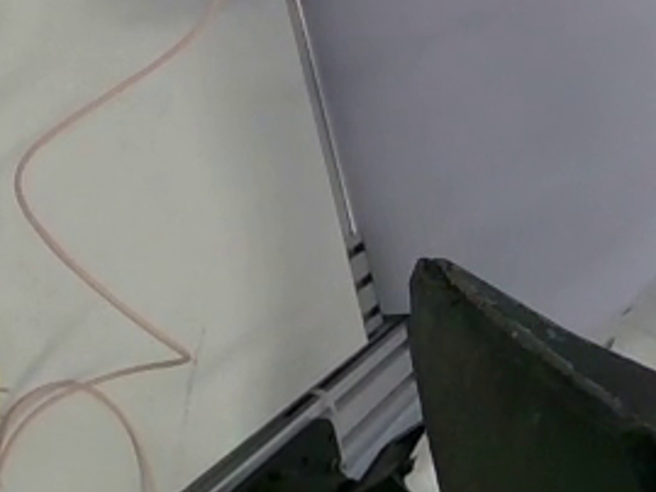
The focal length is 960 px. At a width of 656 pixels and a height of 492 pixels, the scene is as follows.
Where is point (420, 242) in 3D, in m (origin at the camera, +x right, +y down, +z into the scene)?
(0.080, -0.005, 0.886)

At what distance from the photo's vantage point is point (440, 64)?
830 millimetres

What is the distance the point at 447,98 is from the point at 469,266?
149mm

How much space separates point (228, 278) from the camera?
2.214 feet

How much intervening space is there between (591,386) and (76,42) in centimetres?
51.4

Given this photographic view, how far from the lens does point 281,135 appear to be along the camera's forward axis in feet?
2.494

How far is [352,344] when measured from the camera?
82.2 cm

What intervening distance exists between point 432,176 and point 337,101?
0.110 metres

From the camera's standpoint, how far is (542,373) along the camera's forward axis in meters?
0.103

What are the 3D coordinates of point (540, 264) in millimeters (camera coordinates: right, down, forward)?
(174, 13, 843)

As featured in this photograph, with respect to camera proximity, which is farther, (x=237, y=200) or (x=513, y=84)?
(x=513, y=84)

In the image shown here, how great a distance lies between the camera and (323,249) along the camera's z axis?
0.799 metres

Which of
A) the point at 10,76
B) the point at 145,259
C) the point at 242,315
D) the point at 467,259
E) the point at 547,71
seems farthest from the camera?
the point at 467,259

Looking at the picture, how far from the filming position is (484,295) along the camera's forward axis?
127 millimetres

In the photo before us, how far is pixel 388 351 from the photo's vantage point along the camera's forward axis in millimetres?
868

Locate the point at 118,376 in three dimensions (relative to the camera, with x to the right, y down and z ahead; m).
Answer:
(-0.125, 0.078, 0.565)

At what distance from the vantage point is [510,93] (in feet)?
2.661

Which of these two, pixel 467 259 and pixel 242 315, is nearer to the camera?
pixel 242 315

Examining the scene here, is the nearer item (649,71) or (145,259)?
(145,259)

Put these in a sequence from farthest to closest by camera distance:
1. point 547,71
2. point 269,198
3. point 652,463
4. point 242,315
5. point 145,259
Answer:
point 547,71 → point 269,198 → point 242,315 → point 145,259 → point 652,463

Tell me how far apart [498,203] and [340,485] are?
0.311 metres

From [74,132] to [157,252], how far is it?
100mm

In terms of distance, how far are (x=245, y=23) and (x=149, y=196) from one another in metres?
0.193
